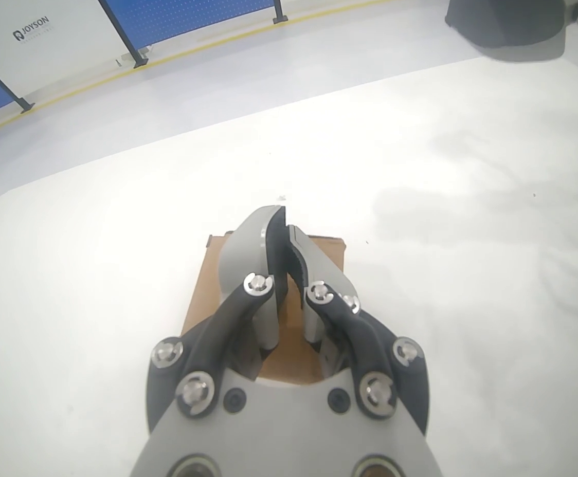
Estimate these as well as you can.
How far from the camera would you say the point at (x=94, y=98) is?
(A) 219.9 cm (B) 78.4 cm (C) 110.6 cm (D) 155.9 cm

(A)

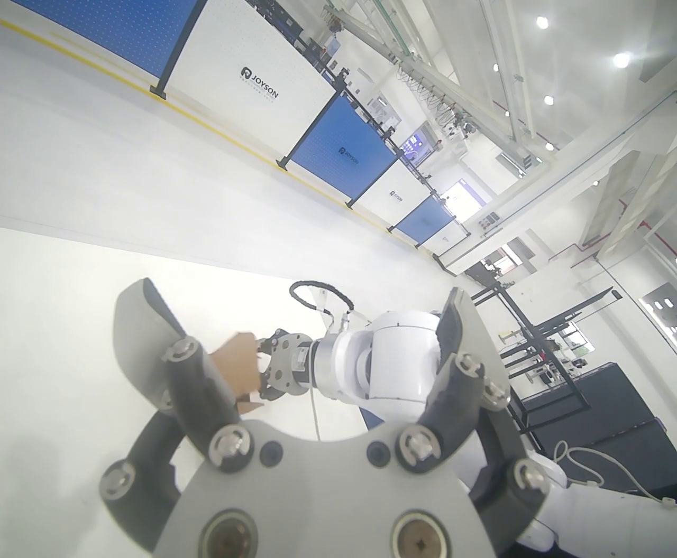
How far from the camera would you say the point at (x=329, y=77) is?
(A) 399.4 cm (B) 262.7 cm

(B)

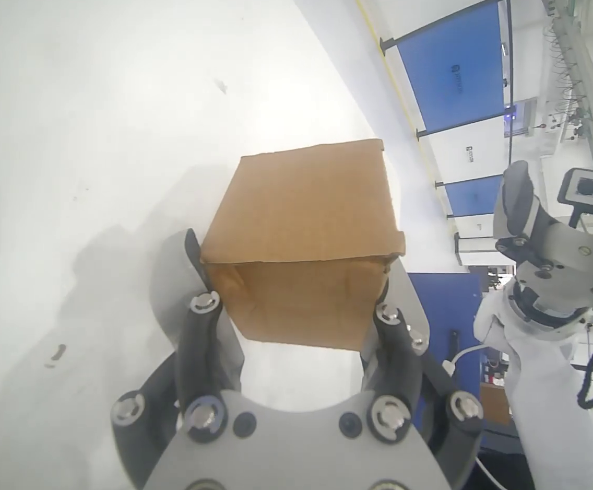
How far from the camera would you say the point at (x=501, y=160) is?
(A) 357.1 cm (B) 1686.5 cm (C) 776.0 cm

(A)

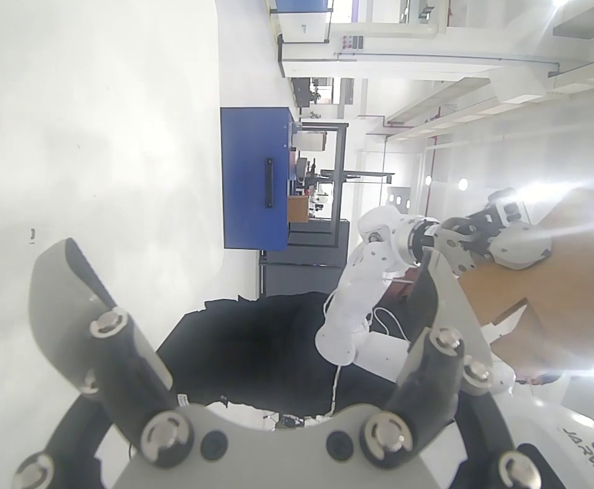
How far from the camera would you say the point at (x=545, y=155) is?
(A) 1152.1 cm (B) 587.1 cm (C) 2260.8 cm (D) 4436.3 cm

(B)

